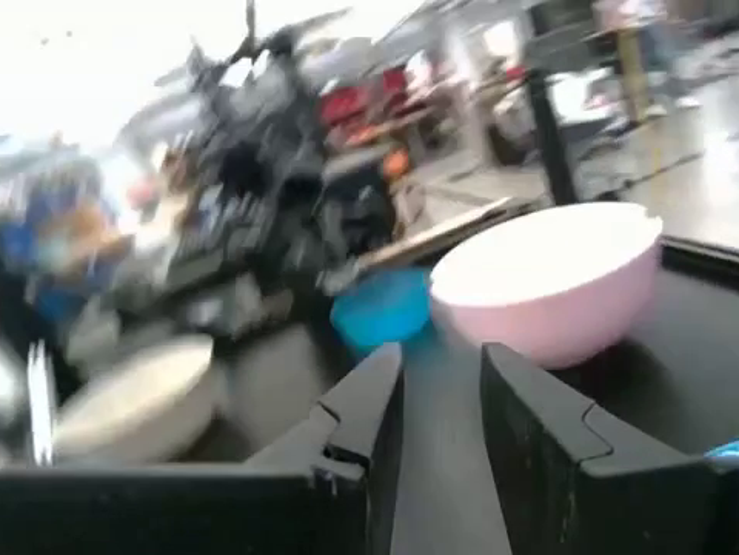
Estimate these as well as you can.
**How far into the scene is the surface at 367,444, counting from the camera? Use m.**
0.064 m.

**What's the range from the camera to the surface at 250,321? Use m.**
0.813 m.

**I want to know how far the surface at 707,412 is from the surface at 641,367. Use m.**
0.067 m.

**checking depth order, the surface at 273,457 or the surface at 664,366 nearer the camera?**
The surface at 273,457.

